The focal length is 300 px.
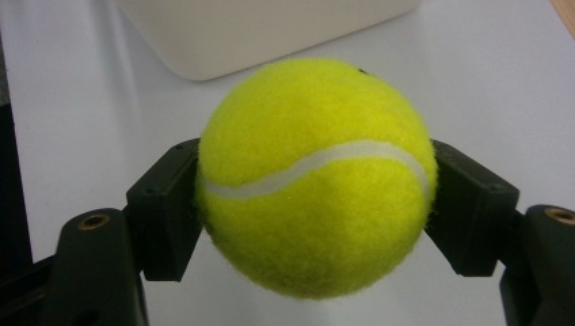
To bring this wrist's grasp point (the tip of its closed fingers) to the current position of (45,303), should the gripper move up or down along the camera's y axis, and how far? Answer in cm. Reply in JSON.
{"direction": "down", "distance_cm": 1.7}

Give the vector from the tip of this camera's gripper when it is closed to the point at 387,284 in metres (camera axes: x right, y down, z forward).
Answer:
(0.067, 0.086, 0.110)

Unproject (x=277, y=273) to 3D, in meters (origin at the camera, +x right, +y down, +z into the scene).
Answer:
(-0.002, 0.026, 0.069)

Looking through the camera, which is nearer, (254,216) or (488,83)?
(254,216)

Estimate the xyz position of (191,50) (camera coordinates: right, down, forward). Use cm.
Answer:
(-7.3, -8.5, 22.4)

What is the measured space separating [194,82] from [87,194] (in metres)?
0.13

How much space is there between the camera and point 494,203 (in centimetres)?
7.1

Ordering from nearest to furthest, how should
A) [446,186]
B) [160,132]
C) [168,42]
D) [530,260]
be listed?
1. [530,260]
2. [446,186]
3. [168,42]
4. [160,132]

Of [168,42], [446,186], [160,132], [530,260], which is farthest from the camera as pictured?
[160,132]

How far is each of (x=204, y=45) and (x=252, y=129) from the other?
0.18m

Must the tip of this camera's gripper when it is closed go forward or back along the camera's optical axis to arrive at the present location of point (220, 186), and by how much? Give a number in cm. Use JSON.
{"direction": "back", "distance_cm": 4.0}

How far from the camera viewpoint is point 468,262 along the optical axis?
78mm

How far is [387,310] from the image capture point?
0.717 ft

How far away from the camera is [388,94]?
0.07m

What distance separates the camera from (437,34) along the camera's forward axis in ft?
0.89

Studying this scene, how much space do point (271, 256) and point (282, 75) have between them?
1.76 inches

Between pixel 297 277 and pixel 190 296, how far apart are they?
18.4 centimetres

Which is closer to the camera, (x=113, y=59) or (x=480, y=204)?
(x=480, y=204)

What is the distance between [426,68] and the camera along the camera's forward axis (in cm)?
26.4

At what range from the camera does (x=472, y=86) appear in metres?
0.26

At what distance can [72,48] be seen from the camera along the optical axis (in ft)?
0.88

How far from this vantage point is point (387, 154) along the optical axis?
0.220ft

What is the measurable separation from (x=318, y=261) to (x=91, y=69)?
0.942 feet

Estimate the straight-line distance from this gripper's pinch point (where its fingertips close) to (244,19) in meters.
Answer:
0.16

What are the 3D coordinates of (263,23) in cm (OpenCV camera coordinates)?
(-1.8, -10.6, 22.4)

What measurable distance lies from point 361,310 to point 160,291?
15.1cm
